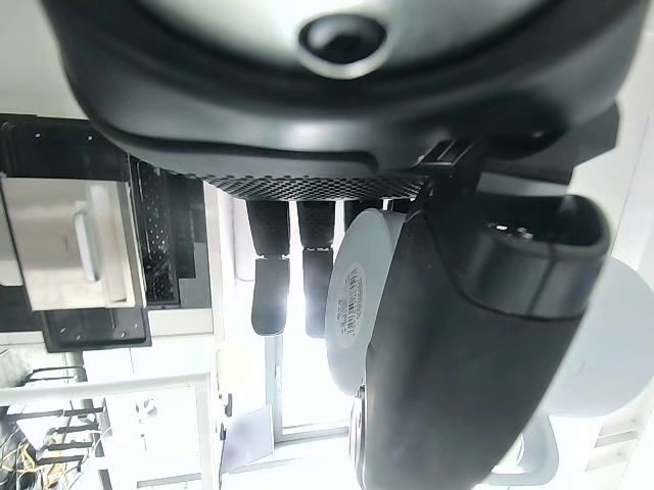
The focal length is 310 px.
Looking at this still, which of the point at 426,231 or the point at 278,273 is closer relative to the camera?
the point at 426,231

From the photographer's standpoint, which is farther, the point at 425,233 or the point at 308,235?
the point at 308,235

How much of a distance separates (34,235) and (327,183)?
88.1 centimetres

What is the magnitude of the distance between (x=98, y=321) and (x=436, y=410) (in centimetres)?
94.4

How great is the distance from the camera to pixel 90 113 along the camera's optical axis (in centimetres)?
5.5

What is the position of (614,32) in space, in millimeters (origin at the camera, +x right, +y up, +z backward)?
(38, 31, -42)

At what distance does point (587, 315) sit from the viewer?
0.102 metres

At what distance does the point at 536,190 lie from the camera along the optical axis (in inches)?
2.18

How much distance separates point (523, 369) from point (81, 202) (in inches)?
34.25

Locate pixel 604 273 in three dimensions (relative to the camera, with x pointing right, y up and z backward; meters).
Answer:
(0.087, -0.005, -0.103)

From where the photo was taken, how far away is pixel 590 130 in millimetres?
55

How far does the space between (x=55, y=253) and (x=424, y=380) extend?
90.6 centimetres

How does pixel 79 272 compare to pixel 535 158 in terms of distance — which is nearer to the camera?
pixel 535 158

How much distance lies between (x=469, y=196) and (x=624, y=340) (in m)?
0.094

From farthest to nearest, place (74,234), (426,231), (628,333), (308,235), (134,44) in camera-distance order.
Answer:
1. (74,234)
2. (308,235)
3. (628,333)
4. (426,231)
5. (134,44)

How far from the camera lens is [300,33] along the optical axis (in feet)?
0.146

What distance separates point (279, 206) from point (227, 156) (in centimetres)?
7.8

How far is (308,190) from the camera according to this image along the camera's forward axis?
9.4cm

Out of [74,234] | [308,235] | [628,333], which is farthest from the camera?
[74,234]

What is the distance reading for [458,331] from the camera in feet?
0.200

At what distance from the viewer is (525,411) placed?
0.214ft

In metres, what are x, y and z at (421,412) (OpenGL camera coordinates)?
(0.018, -0.036, -0.071)

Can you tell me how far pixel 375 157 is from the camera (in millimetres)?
61
